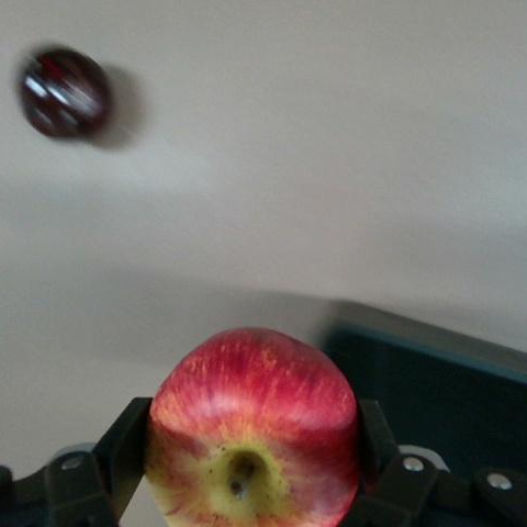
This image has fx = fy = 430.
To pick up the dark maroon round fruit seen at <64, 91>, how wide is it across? 0.056 metres
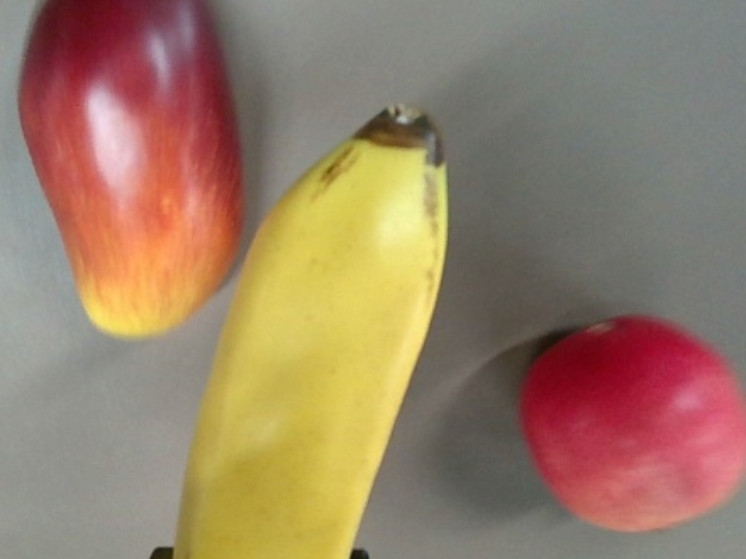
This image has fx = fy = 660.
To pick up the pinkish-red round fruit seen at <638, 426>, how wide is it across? 0.076 metres
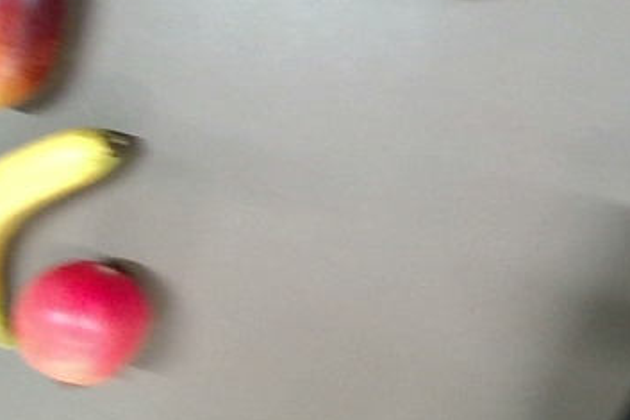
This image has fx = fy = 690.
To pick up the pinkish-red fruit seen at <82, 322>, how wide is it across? 0.082 metres
